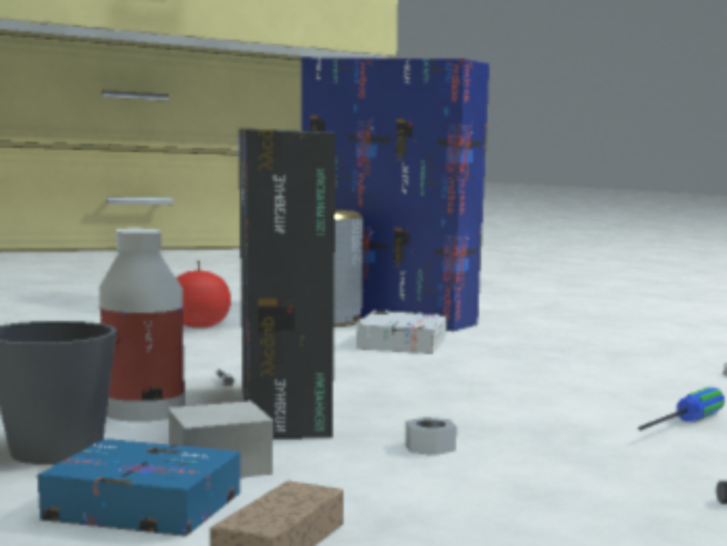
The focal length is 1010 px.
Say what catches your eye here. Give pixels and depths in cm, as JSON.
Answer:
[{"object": "box", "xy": [400, 332], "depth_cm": 99.3}]

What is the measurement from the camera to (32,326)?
68.5 cm

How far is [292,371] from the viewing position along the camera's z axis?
2.267 ft

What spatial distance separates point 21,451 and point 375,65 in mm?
634

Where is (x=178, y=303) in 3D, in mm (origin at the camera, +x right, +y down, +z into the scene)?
(-131, 23, 746)

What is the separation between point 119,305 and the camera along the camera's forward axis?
0.73 meters

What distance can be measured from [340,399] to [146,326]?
166 mm

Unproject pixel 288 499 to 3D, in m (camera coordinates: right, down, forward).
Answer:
(-0.039, 0.116, 0.519)

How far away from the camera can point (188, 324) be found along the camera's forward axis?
107.9cm

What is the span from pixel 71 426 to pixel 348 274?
0.51m

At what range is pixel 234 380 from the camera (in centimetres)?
84.5

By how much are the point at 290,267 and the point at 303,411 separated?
9.8cm

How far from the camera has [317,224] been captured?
68.1 cm

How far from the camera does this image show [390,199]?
1.14m

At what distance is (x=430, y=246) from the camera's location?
111.5 centimetres
